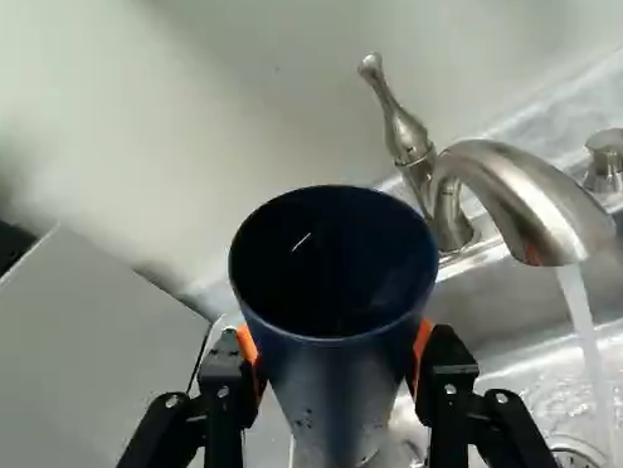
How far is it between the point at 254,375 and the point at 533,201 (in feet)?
0.576

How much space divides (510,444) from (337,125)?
41.3cm

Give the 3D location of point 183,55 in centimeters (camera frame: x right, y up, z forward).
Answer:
(-15.5, 21.5, 39.8)

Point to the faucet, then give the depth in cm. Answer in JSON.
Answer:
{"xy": [521, 194], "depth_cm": 16.8}

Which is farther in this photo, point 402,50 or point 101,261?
point 101,261

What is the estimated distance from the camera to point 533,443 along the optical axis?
0.090 metres

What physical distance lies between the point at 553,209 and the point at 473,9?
1.050 feet

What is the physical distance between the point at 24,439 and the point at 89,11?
479mm

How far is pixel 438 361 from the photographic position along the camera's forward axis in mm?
119

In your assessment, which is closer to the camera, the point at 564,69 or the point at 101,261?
the point at 564,69

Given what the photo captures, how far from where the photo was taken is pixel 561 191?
0.157m

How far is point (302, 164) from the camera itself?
1.555 ft

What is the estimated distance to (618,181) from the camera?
0.331 m

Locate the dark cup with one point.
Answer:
(335, 379)

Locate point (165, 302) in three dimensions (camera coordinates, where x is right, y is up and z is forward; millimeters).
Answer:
(-258, -124, 546)

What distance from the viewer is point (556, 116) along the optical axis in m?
0.388

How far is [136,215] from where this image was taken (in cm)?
54.2

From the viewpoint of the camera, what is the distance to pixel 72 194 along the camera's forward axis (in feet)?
1.708
